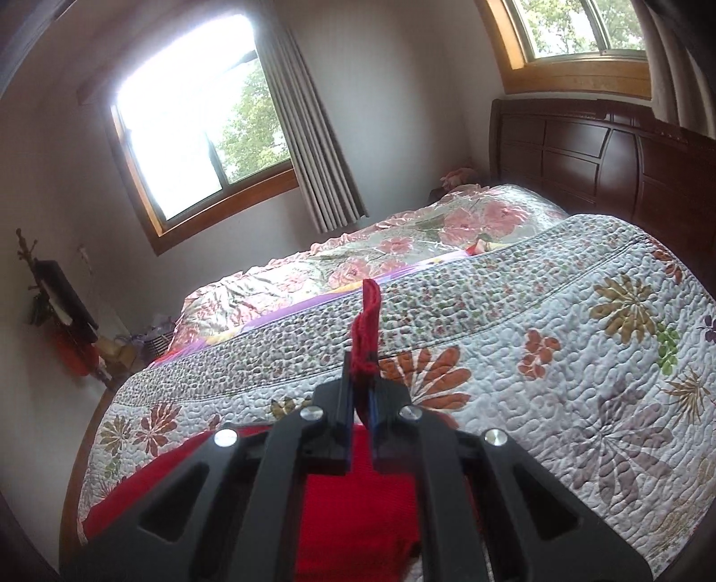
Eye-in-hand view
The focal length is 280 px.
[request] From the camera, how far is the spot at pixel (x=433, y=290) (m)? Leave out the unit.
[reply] 0.483
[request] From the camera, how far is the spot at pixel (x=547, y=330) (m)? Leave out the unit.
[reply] 0.347
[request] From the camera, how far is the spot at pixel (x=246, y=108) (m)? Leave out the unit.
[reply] 1.583
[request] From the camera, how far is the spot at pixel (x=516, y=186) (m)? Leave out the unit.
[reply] 1.079
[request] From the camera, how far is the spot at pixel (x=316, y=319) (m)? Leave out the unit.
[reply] 0.533
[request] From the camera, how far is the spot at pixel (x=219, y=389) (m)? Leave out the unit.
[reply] 0.498
